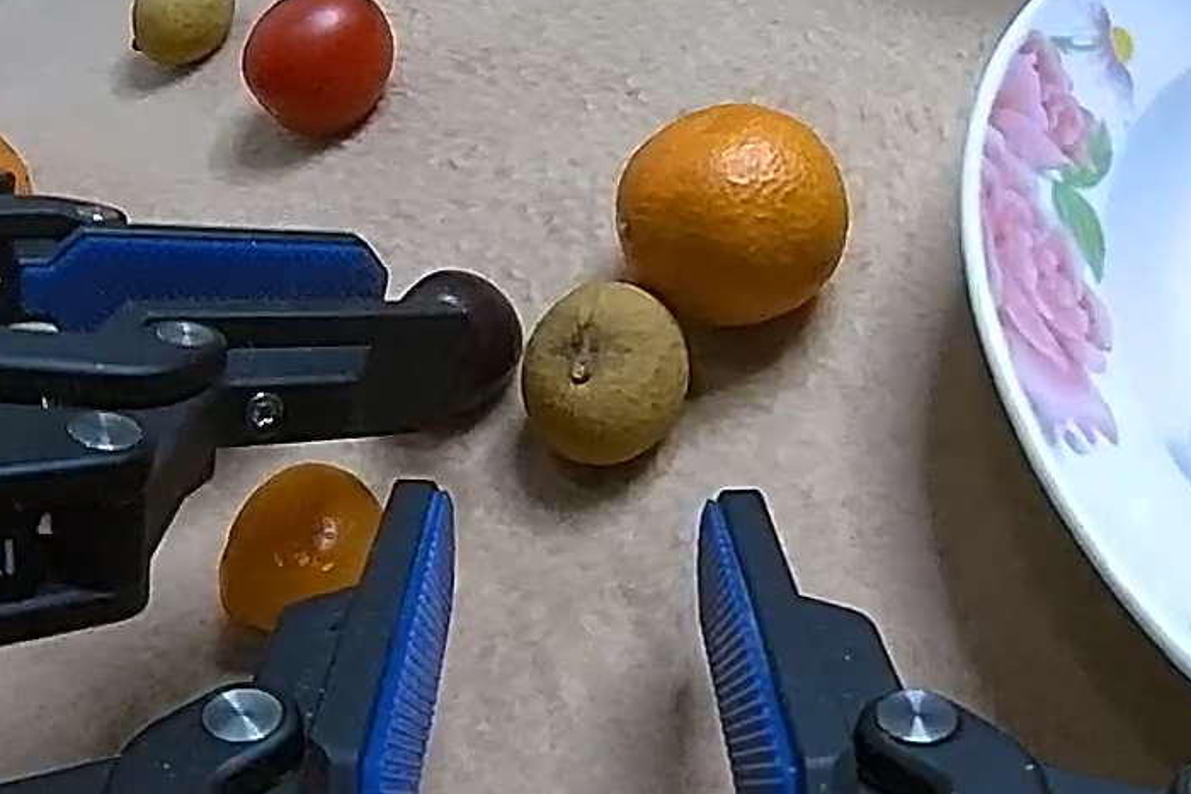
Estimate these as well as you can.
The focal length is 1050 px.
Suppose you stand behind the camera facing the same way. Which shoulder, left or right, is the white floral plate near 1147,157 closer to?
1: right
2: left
1

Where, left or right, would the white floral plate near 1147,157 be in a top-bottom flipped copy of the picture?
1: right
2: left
1

